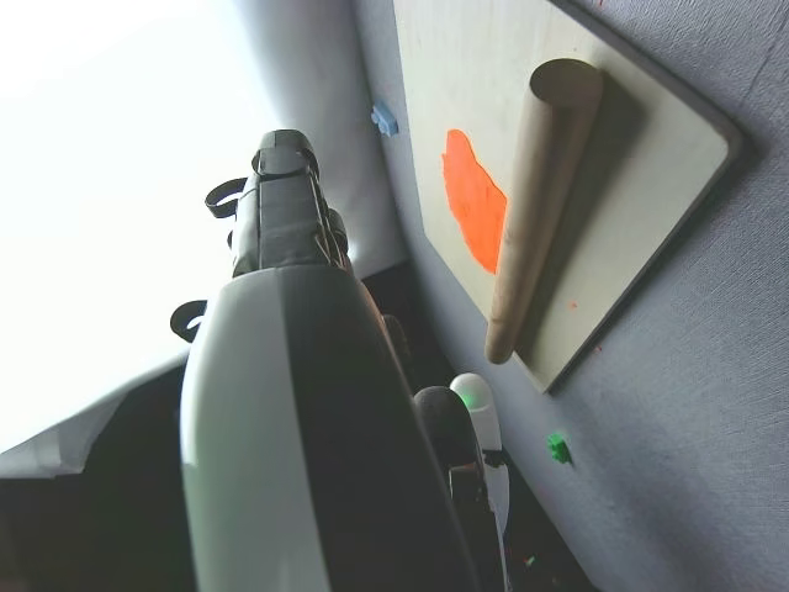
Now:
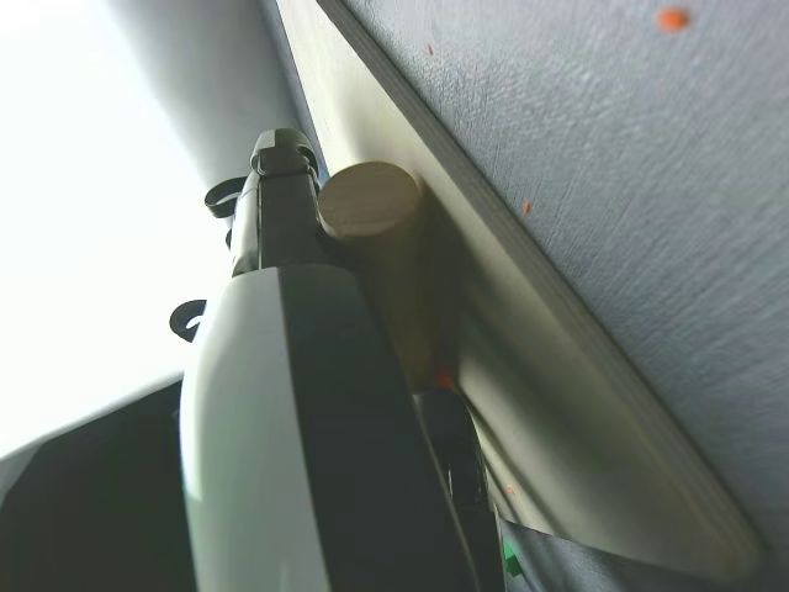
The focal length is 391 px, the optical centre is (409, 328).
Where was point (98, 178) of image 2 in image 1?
[201, 129]
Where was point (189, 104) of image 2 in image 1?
[277, 62]
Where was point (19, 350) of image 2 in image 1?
[120, 295]
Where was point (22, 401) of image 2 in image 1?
[116, 347]
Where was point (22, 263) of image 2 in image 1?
[133, 209]
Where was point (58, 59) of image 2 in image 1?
[183, 25]
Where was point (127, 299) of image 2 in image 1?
[211, 245]
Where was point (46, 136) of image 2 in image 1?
[165, 92]
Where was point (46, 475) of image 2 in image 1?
[130, 422]
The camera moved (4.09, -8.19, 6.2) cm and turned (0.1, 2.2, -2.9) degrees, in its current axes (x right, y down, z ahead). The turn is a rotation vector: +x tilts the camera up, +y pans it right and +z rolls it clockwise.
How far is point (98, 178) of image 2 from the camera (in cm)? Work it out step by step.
In image 1: (201, 129)
Lens distortion: too large to triangulate
Estimated depth: about 29.4 cm
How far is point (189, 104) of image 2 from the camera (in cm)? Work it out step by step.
In image 1: (277, 62)
Lens distortion: too large to triangulate
Estimated depth: about 27.6 cm
